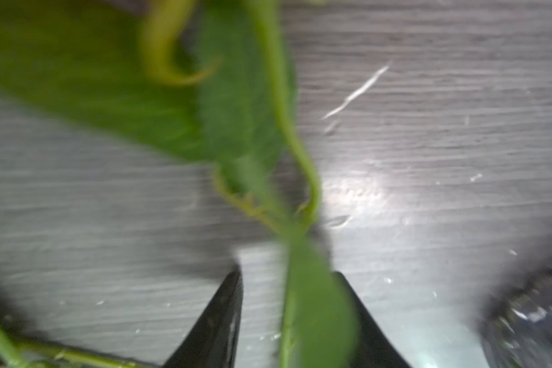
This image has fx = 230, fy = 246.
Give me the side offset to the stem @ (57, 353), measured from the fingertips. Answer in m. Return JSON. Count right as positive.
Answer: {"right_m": -0.100}
